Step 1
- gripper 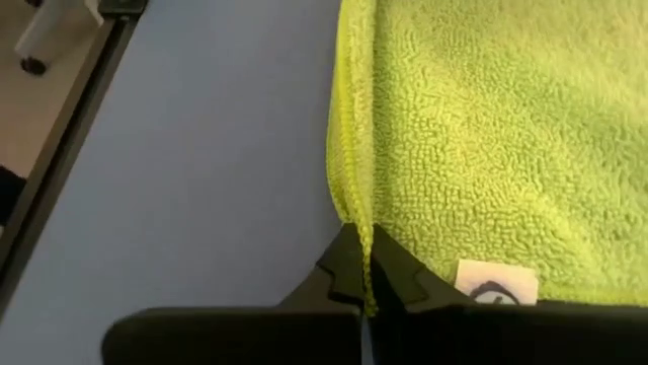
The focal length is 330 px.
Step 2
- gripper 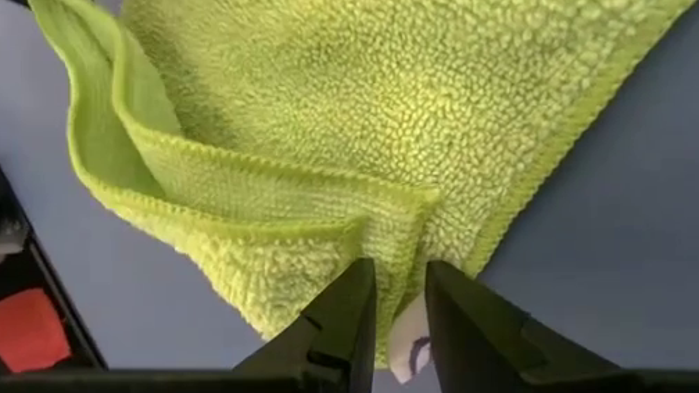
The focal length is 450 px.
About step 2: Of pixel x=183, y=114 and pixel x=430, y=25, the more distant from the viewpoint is pixel x=183, y=114.
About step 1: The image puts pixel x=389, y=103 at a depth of 0.132m.
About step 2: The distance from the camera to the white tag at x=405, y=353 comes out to 0.118m.
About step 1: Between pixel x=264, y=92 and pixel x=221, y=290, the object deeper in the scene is pixel x=264, y=92.
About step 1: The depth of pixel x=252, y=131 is 0.130m.
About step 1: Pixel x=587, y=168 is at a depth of 0.114m.
